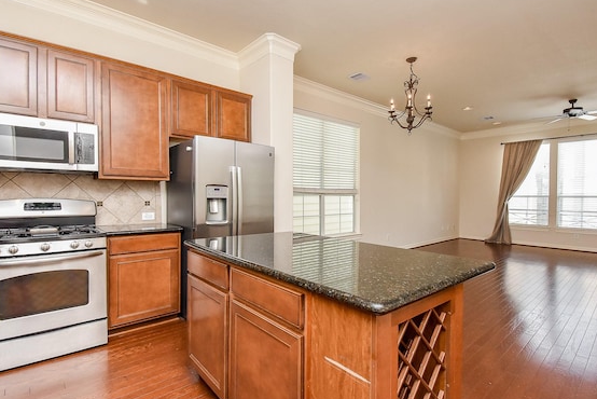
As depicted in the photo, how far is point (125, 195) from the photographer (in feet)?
10.6

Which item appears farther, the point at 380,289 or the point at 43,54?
the point at 43,54

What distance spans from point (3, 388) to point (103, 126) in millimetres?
2027

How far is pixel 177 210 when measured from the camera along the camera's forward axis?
318 centimetres

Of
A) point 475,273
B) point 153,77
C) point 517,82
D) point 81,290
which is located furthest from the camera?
point 517,82

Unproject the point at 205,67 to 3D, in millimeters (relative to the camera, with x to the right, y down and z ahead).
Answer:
(-1101, -1560, 3706)

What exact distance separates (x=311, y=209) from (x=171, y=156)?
7.83 feet

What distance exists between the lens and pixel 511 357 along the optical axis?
2345 mm

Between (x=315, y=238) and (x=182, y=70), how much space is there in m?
2.60

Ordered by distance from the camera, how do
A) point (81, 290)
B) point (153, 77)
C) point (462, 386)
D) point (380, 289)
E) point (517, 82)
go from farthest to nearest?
point (517, 82)
point (153, 77)
point (81, 290)
point (462, 386)
point (380, 289)

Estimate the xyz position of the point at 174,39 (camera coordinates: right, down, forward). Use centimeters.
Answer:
(-136, -175, 344)

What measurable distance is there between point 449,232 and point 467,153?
222cm

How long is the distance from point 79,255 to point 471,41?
440cm

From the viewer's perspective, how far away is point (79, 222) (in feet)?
9.54

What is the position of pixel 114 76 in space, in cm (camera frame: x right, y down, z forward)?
(-166, -111, 284)

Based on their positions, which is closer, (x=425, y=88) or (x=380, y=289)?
(x=380, y=289)

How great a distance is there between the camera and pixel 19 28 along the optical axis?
2.68 meters

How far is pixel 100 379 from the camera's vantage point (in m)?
2.08

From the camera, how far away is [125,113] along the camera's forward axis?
9.49ft

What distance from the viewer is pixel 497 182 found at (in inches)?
312

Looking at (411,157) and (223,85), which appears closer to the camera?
(223,85)

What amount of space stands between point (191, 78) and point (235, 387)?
3232 mm

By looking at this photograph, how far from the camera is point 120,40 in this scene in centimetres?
315
